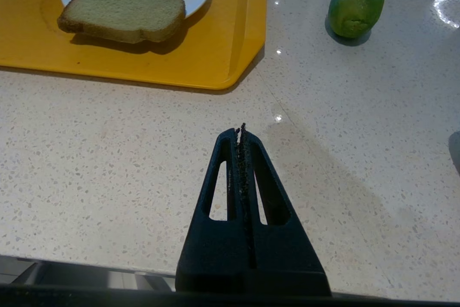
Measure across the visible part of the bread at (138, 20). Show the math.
Real size ≈ 14.6 cm
Edge pixels: (57, 20), (183, 20)
Size in the image = 183 - 57 = 126 px
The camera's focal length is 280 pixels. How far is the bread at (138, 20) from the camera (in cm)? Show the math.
Distance = focal length * real size / size in the image = 280 * 14.6 / 126 = 32.4 cm
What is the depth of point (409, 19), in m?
0.40
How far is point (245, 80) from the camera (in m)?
0.33
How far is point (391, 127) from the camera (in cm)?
30.6
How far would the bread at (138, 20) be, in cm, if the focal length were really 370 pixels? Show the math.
Distance = focal length * real size / size in the image = 370 * 14.6 / 126 = 42.9 cm
